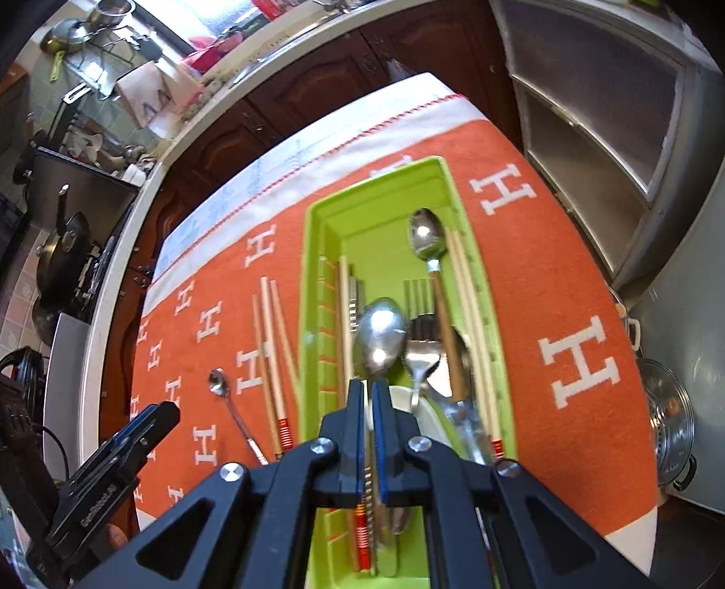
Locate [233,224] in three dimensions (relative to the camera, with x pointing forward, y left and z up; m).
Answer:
(0.390, 0.190, 0.105)

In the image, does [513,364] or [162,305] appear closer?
[513,364]

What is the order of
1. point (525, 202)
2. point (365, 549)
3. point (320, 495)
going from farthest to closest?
point (525, 202)
point (365, 549)
point (320, 495)

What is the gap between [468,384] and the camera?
15.5cm

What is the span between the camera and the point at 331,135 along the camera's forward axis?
0.38 metres

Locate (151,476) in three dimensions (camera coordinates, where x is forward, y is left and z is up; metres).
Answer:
(0.280, 0.320, -0.266)

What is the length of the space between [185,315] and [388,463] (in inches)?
15.58

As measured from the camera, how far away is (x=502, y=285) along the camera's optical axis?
0.18 metres

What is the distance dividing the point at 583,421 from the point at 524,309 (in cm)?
8.3

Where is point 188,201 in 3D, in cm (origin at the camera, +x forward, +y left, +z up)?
(79.8, 57.5, 31.8)

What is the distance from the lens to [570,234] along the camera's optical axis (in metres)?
0.17

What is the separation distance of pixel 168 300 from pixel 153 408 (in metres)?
0.33

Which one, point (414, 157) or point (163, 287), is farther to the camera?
point (163, 287)

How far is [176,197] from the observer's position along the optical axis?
752mm

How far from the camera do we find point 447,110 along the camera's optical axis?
285mm

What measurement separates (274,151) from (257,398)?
0.41 meters

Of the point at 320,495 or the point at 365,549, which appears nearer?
the point at 320,495

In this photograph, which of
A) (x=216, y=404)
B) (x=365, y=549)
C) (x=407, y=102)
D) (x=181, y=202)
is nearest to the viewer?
(x=365, y=549)

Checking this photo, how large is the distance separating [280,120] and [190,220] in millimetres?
418

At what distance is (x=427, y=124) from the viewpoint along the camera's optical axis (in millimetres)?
288

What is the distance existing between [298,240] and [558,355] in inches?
10.22

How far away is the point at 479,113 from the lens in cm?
26.3

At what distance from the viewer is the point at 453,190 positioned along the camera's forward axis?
17.3 cm
